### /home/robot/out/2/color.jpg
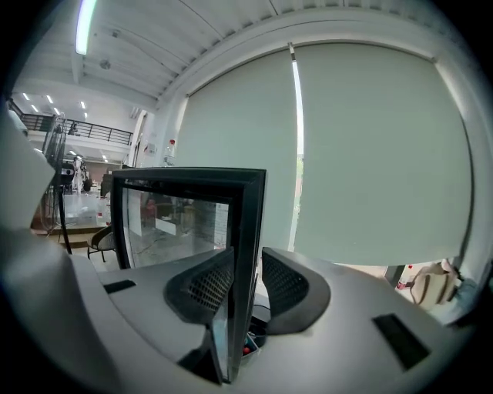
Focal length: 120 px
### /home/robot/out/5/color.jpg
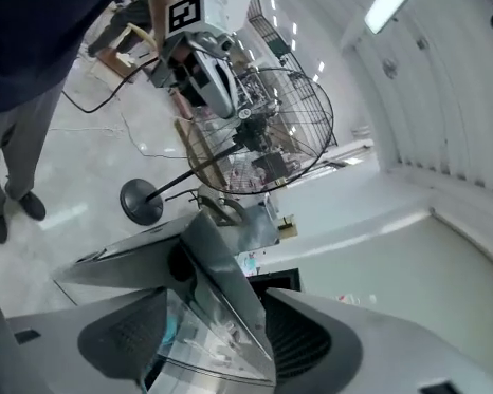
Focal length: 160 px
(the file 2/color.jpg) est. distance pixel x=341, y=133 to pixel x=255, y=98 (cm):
79.0
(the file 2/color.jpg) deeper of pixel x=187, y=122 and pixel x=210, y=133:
pixel x=187, y=122
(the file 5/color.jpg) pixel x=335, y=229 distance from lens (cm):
158.9
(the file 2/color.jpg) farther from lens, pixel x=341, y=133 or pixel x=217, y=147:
pixel x=217, y=147
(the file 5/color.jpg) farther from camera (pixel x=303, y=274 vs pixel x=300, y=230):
pixel x=300, y=230
